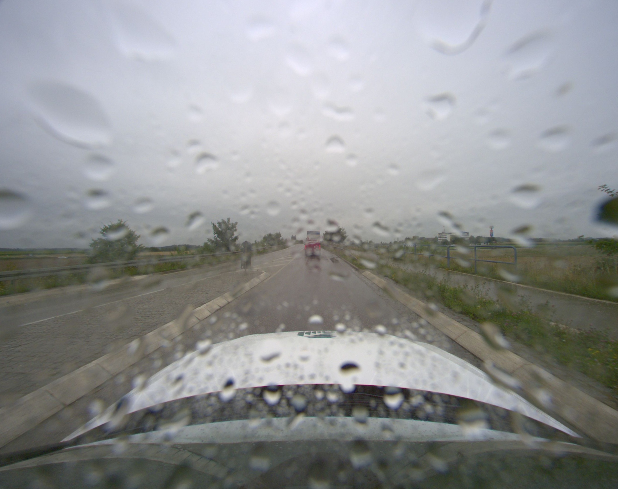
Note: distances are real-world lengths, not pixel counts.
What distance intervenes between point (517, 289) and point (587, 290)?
1301 mm

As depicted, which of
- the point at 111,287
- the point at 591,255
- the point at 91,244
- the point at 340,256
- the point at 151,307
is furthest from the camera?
the point at 340,256

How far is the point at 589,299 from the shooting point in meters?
5.39

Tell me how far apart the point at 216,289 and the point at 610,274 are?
10.6 meters

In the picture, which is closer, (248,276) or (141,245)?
(248,276)

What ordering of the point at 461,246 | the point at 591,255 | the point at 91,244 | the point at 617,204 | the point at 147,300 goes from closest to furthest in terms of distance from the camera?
the point at 147,300 < the point at 617,204 < the point at 591,255 < the point at 461,246 < the point at 91,244

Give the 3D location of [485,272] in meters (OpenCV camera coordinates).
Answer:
(6.86, 1.14, 9.22)

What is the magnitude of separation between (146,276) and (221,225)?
825 inches

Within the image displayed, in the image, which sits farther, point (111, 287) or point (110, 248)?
point (110, 248)

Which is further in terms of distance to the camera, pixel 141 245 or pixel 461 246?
pixel 141 245

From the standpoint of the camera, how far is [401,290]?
22.4 ft

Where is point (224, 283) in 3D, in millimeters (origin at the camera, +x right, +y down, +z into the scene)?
(-3197, 1410, 8292)

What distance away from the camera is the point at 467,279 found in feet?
27.4

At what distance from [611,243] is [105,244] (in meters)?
26.3

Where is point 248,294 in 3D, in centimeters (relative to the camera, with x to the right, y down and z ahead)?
(-210, 162, 748)

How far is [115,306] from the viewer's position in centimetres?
526

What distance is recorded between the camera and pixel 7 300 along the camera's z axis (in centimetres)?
724

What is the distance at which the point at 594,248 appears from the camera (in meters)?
6.70

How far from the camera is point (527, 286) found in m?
6.99

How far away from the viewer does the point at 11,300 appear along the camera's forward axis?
7.30 meters

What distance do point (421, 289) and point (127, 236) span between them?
20.2 m

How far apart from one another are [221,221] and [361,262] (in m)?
24.3

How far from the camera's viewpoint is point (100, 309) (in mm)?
5118
